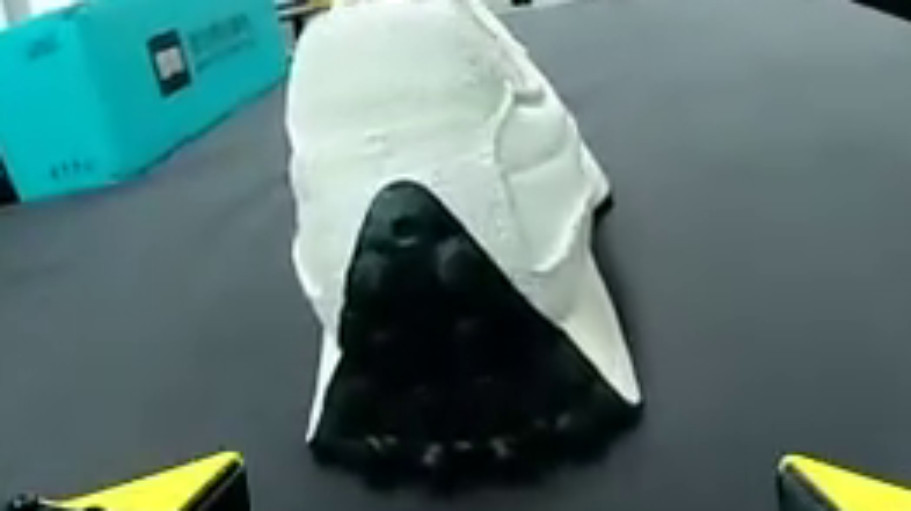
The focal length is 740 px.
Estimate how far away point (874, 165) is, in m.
0.321
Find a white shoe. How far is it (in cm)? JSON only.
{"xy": [446, 182], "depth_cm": 15.9}
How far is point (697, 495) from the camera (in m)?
0.161
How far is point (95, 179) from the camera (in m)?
0.548
